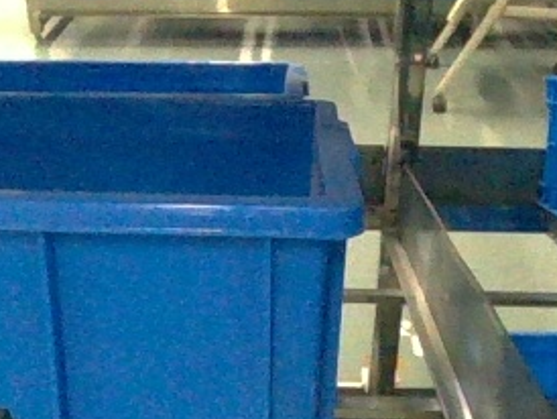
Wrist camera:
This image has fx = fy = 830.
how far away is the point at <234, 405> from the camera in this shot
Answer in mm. Approx. 388 millimeters.
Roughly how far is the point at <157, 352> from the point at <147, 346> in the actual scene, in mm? Approx. 6 millimeters.
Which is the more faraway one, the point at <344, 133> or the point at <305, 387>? The point at <344, 133>.
